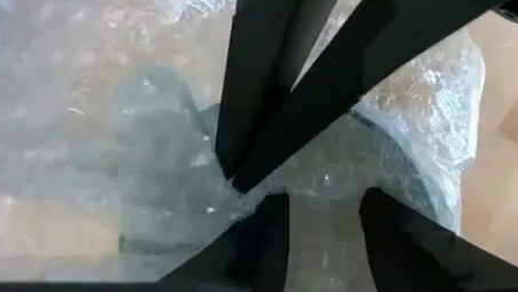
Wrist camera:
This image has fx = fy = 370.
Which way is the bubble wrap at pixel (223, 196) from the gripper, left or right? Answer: left
